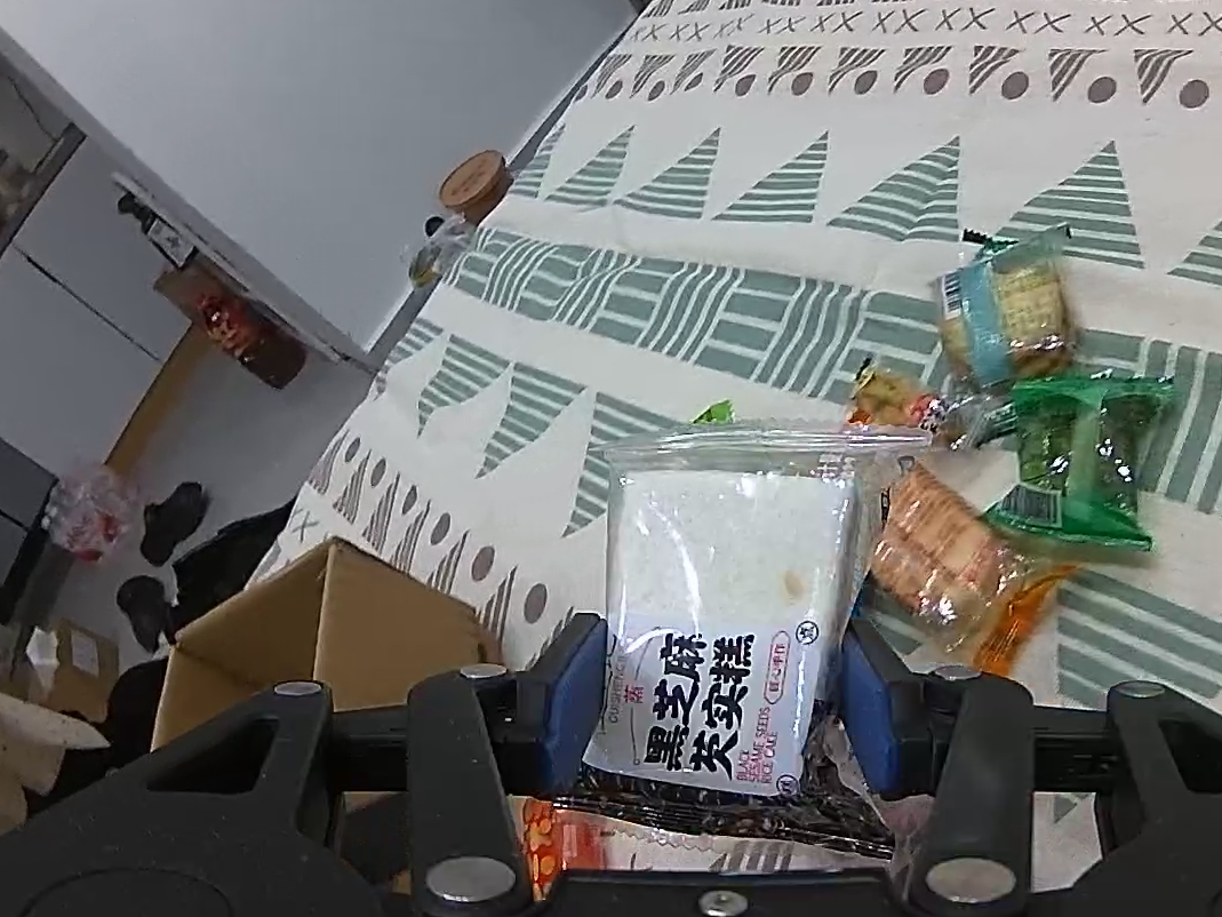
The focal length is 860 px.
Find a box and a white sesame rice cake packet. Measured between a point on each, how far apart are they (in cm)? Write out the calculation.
Box: pixel (345, 621), depth ~ 29.0 cm
White sesame rice cake packet: pixel (740, 528), depth ~ 13.5 cm
Offset across the image ~ 15.3 cm
Depth offset = 29.0 - 13.5 = 15.5 cm
Distance = sqrt(offset across the image**2 + depth offset**2) = sqrt(15.3**2 + 15.5**2) = 21.8 cm
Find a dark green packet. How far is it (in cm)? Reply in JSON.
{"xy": [1083, 430], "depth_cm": 23.9}
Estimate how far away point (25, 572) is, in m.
2.262
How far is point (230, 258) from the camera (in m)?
1.314
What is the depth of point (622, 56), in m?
0.611
